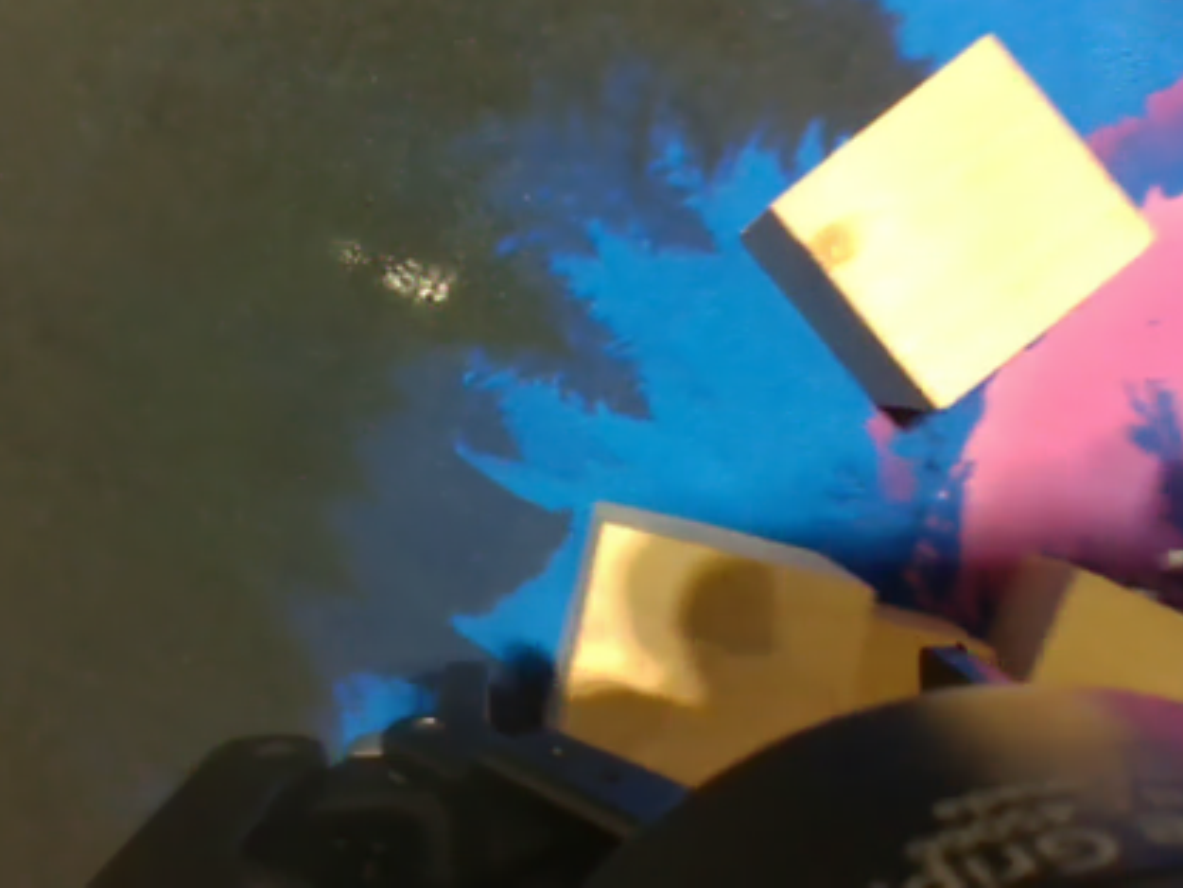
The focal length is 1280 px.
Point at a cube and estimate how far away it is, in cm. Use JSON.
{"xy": [951, 234], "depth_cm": 23.6}
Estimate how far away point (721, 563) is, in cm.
23.4
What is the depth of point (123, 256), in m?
0.289
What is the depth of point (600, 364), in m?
0.285
